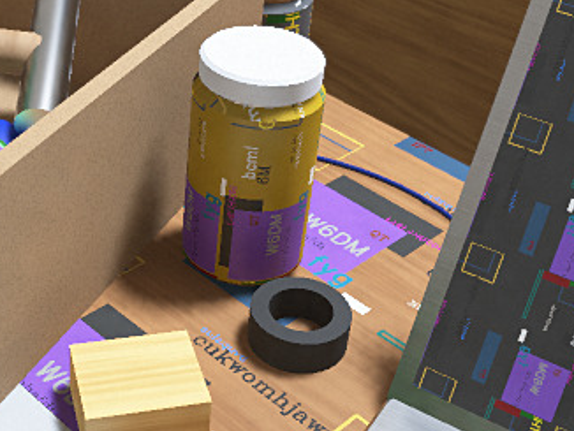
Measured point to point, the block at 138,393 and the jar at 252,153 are 5.0 inches apart.
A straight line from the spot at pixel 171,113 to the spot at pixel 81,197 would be 3.5 inches long.
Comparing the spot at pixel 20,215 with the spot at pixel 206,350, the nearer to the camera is the spot at pixel 20,215.
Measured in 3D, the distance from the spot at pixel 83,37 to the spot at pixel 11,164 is 11.3 inches.
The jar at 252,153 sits 20.6 inches from the camera.
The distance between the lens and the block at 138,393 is 18.7 inches.
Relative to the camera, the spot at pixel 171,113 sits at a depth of 22.5 inches.
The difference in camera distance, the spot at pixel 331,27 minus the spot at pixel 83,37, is 18.3 inches.
